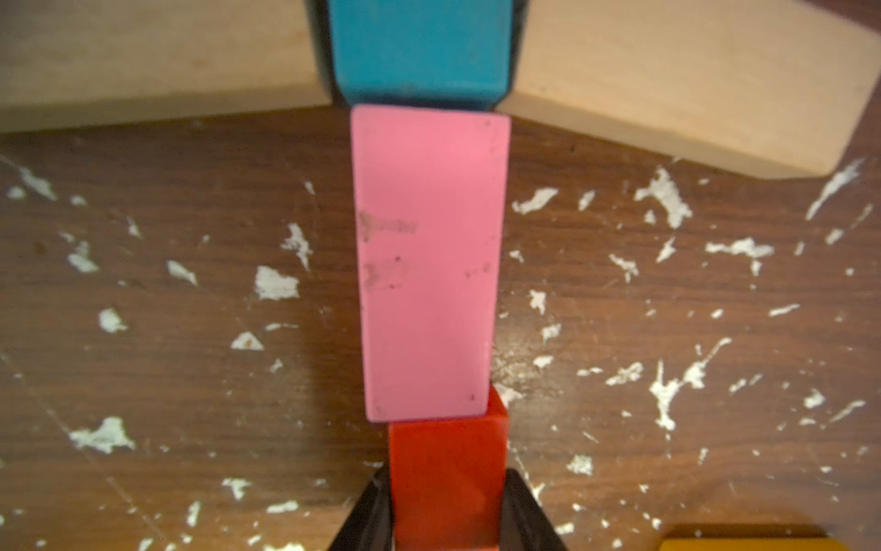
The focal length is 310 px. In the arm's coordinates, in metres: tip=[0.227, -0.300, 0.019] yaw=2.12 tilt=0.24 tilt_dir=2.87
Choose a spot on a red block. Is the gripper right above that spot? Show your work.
Red block: pixel (445, 448)
Where the gripper would land: (440, 468)
Error right in the image ≈ -0.002 m
Error up in the image ≈ 0.022 m
Image right, in the arm's axes = (cos(yaw), sin(yaw)) = (cos(2.12), sin(2.12)) = (-0.522, 0.853)
Image up, in the arm's axes = (-sin(yaw), cos(yaw)) = (-0.853, -0.522)
Move = error right · image right + error up · image up = -0.002 · (-0.522, 0.853) + 0.022 · (-0.853, -0.522) = (-0.018, -0.013) m
New position = tip + move = (0.227, -0.300) + (-0.018, -0.013) = (0.209, -0.313) m
Length of the move = √((-0.018)² + (-0.013)²) = 0.022 m
Lined up (within 0.02 m)? 0.022 ≥ 0.02, so no
